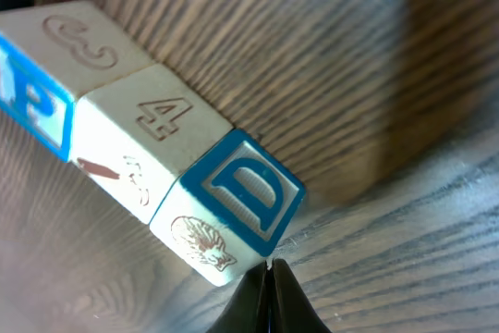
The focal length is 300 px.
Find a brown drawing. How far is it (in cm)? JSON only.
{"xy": [195, 234], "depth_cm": 8.2}
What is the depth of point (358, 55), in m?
0.068
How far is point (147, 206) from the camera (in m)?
0.085
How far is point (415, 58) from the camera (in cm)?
6.3
